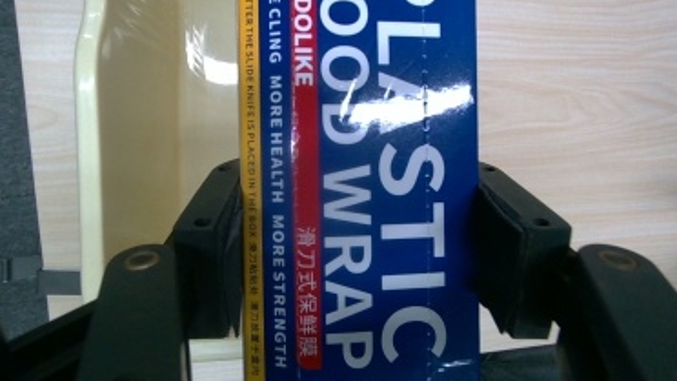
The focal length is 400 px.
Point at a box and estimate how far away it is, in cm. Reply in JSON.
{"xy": [357, 20], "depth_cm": 8.5}
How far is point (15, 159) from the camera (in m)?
0.934
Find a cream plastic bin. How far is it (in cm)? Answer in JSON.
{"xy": [155, 72], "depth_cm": 26.6}
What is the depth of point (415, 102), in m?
0.086
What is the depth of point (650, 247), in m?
0.418
